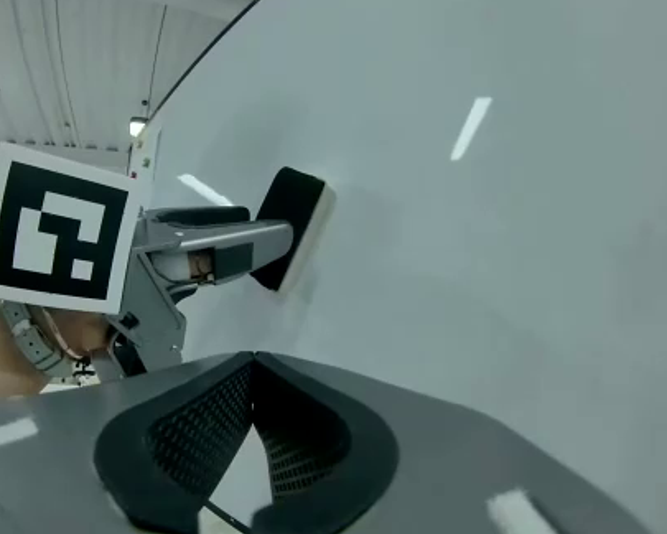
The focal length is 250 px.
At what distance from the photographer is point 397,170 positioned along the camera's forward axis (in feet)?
0.634

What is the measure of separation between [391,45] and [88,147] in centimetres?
284.2

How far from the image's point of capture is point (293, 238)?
0.194m

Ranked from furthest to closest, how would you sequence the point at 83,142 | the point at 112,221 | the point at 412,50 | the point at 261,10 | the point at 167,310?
the point at 83,142 → the point at 261,10 → the point at 412,50 → the point at 167,310 → the point at 112,221

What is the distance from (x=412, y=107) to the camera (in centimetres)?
18.6

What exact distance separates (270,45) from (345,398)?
15.69 inches

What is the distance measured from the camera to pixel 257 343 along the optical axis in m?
0.250

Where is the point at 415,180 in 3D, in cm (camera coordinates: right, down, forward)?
(6.5, -6.4, 18.7)

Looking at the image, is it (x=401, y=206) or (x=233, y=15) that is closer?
(x=401, y=206)

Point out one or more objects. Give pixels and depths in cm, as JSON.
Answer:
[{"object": "eraser", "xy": [295, 224], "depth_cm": 19.3}]

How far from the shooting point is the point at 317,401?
0.075 m

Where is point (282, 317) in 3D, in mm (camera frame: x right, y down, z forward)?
(-48, 49, 238)

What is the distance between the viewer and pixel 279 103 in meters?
0.250

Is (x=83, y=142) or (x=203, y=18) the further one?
(x=83, y=142)

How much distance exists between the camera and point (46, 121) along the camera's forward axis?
962 millimetres

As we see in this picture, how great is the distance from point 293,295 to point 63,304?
18.4 centimetres

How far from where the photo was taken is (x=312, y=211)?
19.0 centimetres

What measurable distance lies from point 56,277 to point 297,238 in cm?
15.8
